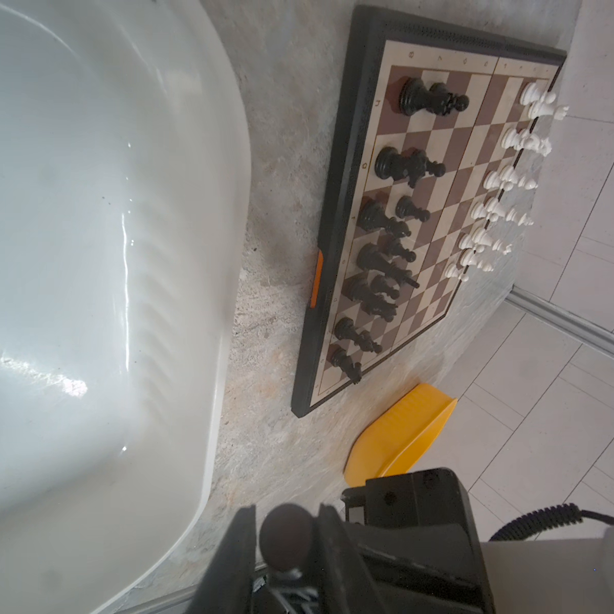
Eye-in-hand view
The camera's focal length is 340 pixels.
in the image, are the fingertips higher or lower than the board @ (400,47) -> Lower.
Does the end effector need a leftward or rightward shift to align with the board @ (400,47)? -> Right.
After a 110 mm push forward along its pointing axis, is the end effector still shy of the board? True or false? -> True.
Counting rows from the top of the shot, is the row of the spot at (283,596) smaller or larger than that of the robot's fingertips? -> Larger.
